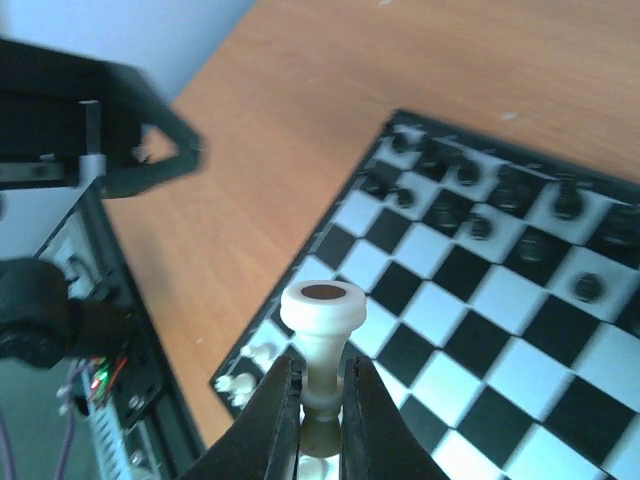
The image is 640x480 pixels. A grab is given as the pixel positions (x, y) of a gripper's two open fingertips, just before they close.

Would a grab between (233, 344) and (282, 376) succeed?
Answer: No

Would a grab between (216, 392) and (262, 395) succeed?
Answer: Yes

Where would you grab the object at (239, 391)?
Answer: [[228, 373], [250, 402]]

